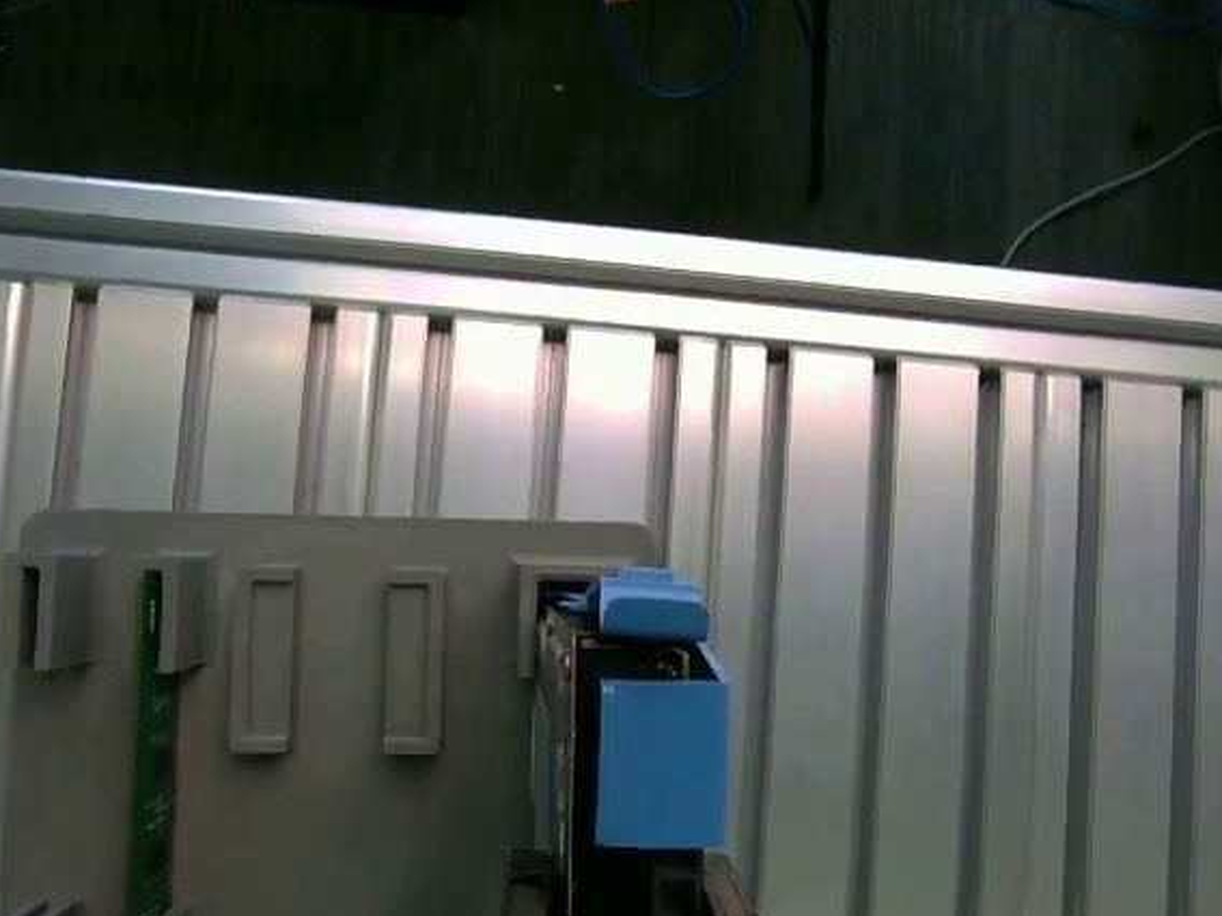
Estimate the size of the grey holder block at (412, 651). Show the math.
Actual span ≈ 5.8 cm
Edges: (409, 756), (416, 568)
Span in the image = sqrt((416 - 409)^2 + (756 - 568)^2) = 188 px
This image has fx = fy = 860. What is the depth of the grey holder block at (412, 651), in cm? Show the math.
Depth = focal length * actual span / span in the image = 860 * 5.8 / 188 = 26.5 cm
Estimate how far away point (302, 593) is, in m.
0.270
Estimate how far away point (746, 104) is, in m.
1.145
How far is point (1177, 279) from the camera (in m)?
1.192
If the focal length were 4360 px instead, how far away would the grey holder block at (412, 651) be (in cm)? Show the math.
Depth = focal length * actual span / span in the image = 4360 * 5.8 / 188 = 134.5 cm
